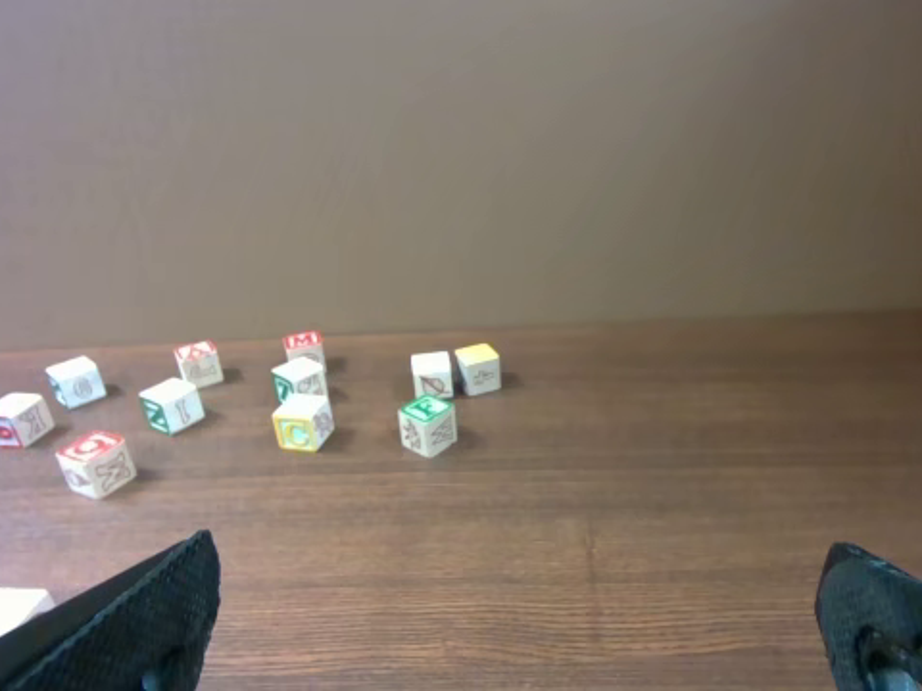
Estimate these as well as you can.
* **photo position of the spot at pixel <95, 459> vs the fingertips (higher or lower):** higher
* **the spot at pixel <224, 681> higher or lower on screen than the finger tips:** lower
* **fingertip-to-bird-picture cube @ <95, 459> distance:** 412 millimeters
